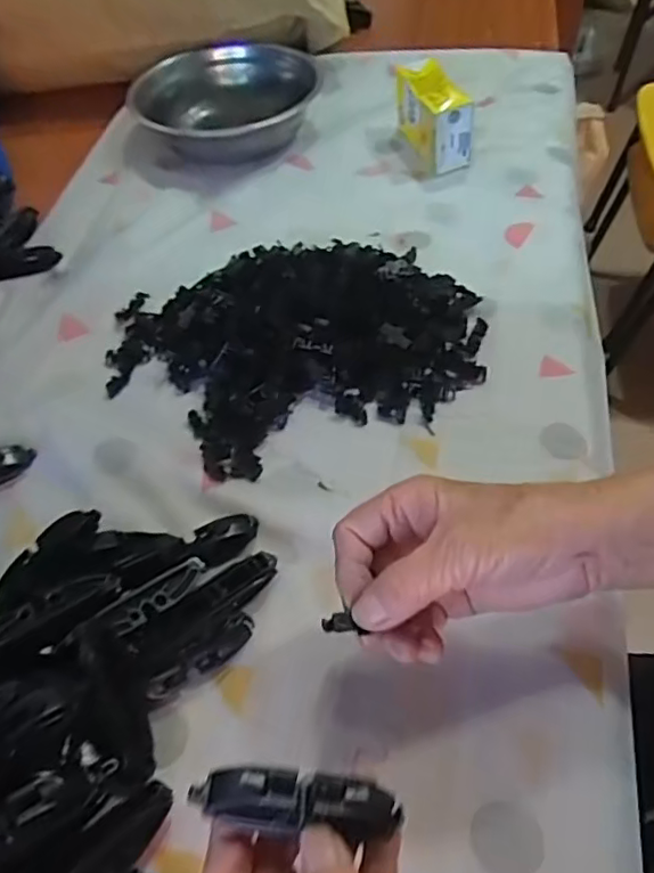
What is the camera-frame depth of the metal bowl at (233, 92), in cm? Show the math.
Edges: (126, 100), (317, 79)
Actual span across the view ≈ 21.0 cm
Apparent span = √((317 − 126)² + (100 − 79)²) = 192 px
Focal length ≈ 650 px
Distance = focal length × actual span ÷ apparent span = 650 × 21.0 ÷ 192 = 71.1 cm
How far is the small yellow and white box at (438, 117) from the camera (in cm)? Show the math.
Edges: (431, 58), (438, 176)
Actual span across the view ≈ 12.2 cm
Apparent span = √((438 − 431)² + (176 − 58)²) = 118 px
Distance = focal length × actual span ÷ apparent span = 650 × 12.2 ÷ 118 = 67.2 cm
